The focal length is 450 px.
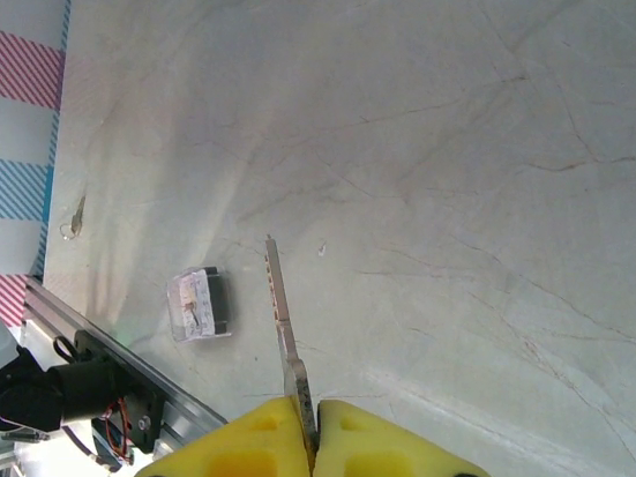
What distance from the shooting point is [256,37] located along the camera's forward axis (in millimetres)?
376

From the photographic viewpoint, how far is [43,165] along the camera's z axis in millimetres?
687

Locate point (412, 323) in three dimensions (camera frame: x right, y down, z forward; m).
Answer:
(0.057, 0.052, 0.275)

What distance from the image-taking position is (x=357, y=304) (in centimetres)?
30.1

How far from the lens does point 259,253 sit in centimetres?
36.3

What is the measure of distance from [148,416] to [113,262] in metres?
0.182

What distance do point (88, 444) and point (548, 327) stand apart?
54.4 cm

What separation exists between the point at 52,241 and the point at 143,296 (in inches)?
10.44

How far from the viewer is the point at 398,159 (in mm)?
286

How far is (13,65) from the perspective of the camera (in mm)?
635

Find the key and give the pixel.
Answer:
[282,312]

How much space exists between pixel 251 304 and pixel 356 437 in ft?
0.983

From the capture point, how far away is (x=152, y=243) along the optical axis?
0.465 meters

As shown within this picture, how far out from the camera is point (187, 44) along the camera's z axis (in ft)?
1.439

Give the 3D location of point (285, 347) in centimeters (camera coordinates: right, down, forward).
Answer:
(-0.6, 2.1, 8.9)

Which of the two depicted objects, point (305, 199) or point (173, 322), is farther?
point (173, 322)

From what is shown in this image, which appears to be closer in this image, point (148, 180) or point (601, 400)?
point (601, 400)
